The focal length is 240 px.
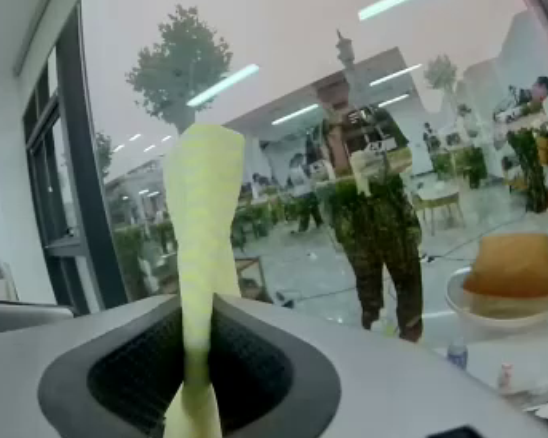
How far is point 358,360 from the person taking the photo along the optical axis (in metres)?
0.099

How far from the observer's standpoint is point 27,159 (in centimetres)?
112.8

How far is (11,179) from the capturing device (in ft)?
3.446

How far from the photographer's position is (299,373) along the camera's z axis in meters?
0.092

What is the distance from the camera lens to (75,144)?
0.797 meters

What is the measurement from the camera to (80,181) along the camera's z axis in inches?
32.15

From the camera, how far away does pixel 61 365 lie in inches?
2.65
